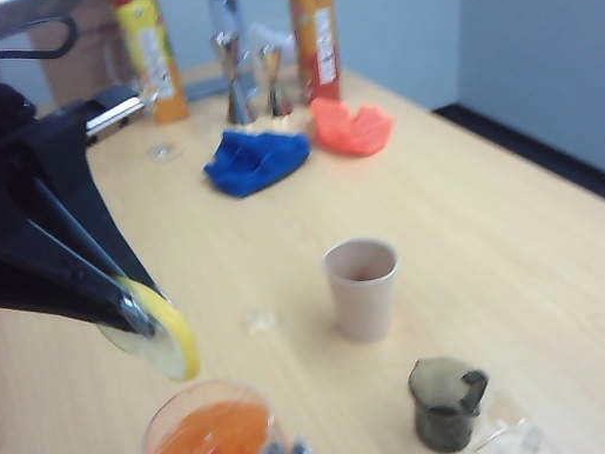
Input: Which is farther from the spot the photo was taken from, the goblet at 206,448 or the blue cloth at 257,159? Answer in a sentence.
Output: The blue cloth is the more distant one.
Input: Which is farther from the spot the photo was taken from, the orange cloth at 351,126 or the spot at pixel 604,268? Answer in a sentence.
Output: The orange cloth at 351,126 is the more distant one.
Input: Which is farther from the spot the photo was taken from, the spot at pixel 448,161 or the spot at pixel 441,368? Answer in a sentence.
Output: The spot at pixel 448,161 is the more distant one.
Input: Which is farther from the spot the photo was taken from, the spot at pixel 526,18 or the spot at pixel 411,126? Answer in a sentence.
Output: The spot at pixel 526,18 is the more distant one.
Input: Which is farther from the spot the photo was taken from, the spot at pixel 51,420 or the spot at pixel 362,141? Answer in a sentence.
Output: The spot at pixel 362,141 is the more distant one.
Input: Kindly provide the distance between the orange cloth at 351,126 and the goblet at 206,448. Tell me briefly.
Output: Around 73.9 centimetres, point to point.
